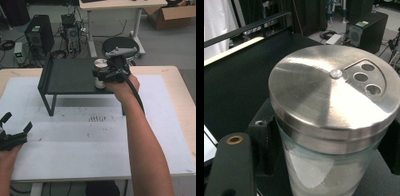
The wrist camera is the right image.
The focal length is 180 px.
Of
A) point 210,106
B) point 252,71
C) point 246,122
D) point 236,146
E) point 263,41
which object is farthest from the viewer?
point 263,41

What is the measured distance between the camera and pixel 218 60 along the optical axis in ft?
0.877

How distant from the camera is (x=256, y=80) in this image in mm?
230

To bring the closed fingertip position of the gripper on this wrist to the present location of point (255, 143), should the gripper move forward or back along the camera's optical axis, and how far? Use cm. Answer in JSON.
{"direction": "back", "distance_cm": 3.9}

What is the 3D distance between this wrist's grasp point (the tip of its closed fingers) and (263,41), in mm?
228

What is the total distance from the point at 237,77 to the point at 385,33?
227.0 cm

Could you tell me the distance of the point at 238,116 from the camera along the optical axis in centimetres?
18.9

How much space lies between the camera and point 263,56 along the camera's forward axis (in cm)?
27.0

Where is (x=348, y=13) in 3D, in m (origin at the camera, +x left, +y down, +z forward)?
(-0.580, -1.063, 2.197)

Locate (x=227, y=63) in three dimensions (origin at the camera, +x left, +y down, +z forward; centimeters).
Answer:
(10.8, -5.0, 26.1)

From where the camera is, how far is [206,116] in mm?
193

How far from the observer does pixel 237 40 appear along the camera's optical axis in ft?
6.279

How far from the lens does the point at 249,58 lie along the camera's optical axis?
26.7cm

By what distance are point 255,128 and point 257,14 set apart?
2028 mm

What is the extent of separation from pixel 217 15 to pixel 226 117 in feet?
5.464

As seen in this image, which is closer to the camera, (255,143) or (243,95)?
(255,143)

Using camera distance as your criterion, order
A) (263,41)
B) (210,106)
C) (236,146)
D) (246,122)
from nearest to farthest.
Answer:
(236,146) < (246,122) < (210,106) < (263,41)

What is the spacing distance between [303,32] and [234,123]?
1.912 meters

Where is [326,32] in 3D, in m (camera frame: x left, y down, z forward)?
(-0.292, -0.770, 2.063)

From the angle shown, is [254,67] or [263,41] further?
[263,41]

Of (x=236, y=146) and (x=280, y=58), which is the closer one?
(x=236, y=146)

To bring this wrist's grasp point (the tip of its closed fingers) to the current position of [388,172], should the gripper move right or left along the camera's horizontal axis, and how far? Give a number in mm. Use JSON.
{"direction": "right", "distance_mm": 54}

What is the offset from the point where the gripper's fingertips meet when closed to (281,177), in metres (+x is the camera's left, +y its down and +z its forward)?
(0.030, 0.056, 0.028)

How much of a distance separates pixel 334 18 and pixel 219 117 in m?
2.477

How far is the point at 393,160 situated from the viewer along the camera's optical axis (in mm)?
75

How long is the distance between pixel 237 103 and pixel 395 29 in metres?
2.439

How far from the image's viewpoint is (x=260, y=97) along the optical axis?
0.678ft
